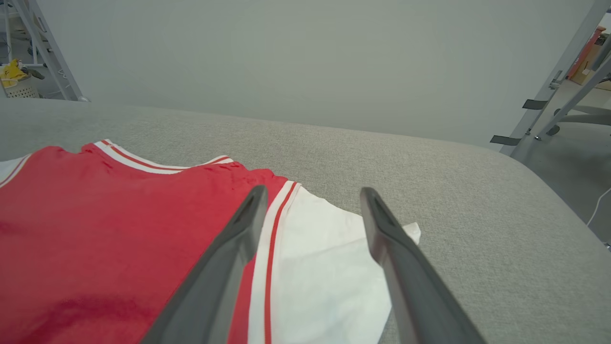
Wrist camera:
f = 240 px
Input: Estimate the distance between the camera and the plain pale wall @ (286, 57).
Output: Roughly 20.2 inches
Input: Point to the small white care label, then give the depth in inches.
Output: Small white care label not visible
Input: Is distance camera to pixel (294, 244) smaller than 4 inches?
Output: No
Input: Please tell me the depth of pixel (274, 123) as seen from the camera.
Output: Roughly 15.2 inches
